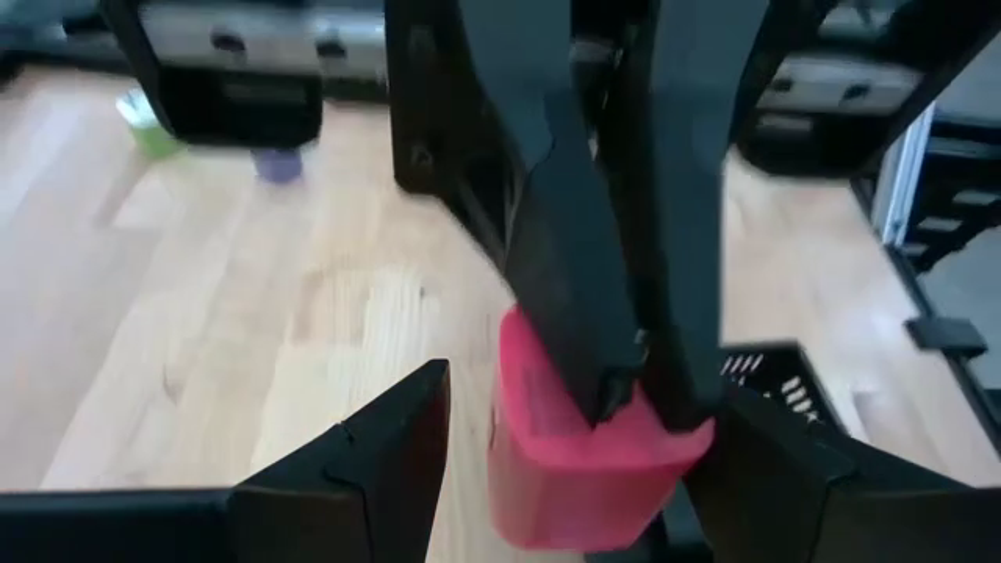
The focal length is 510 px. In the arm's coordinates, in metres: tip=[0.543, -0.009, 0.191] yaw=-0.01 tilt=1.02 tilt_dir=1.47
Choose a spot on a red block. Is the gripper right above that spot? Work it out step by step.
Red block: pixel (571, 468)
Going straight down, the gripper lands at: (551, 375)
Gap right in the picture ≈ -0.004 m
Gap up in the picture ≈ -0.028 m
Picture right, in the arm's axes = (cos(yaw), sin(yaw)) = (cos(-0.01), sin(-0.01)) = (1.000, -0.010)
Picture up, in the arm's axes = (-sin(yaw), cos(yaw)) = (0.010, 1.000)
Move = gap right · picture right + gap up · picture up = -0.004 · (1.000, -0.010) + (-0.028) · (0.010, 1.000) = (-0.004, -0.028) m
Goal = tip + move = (0.543, -0.009) + (-0.004, -0.028) = (0.539, -0.037) m
Length of the move = √((-0.004)² + (-0.028)²) = 0.028 m
Lined up (within 0.02 m)? 0.028 ≥ 0.02, so no
